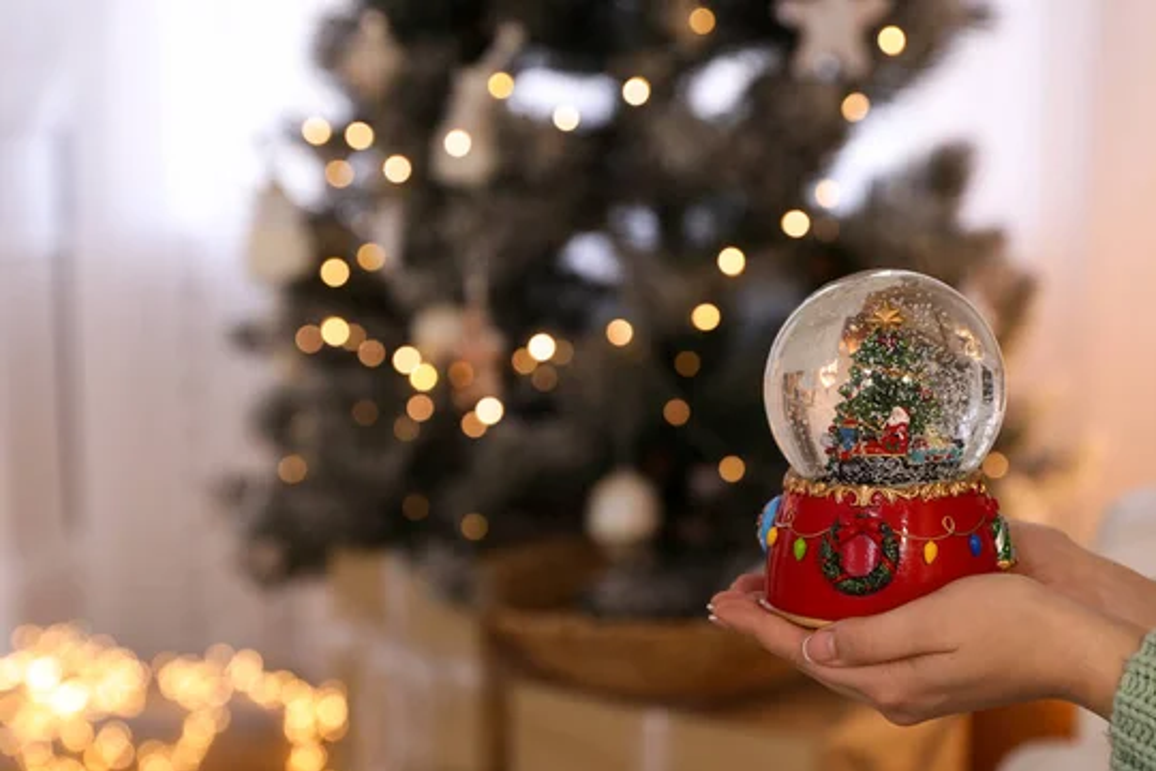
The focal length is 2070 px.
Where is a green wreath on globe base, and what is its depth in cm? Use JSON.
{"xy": [865, 579], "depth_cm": 83.8}
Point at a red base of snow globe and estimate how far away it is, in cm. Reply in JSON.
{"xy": [876, 545], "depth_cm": 83.6}
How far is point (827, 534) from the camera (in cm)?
84.7
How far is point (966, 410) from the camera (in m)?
0.854
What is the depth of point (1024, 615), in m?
0.802
